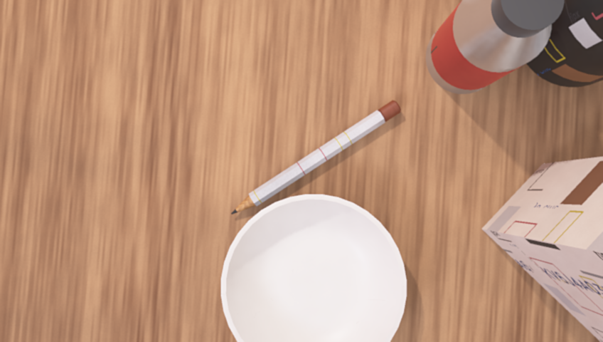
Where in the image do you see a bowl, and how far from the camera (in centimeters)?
(313, 275), 35.2 centimeters

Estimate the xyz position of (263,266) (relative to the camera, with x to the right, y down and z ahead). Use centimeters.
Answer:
(-2.5, 6.3, 35.1)

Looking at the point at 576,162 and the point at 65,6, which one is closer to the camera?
the point at 576,162

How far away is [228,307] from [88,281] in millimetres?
101

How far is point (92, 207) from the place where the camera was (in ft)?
1.17

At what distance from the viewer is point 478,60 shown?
286mm

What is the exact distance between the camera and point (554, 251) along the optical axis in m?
0.27

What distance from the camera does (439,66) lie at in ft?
1.11

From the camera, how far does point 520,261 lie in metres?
0.35

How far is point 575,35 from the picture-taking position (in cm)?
29.1

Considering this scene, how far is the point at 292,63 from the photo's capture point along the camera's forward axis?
1.186ft

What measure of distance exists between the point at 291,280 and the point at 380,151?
0.10 m

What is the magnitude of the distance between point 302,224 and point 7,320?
20.6 cm

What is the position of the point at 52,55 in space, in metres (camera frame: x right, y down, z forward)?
(-0.169, -0.078, 0.362)

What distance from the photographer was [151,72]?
361 millimetres

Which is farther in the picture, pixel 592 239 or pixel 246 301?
pixel 246 301

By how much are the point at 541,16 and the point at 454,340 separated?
0.21 meters

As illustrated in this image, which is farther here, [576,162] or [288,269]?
[288,269]
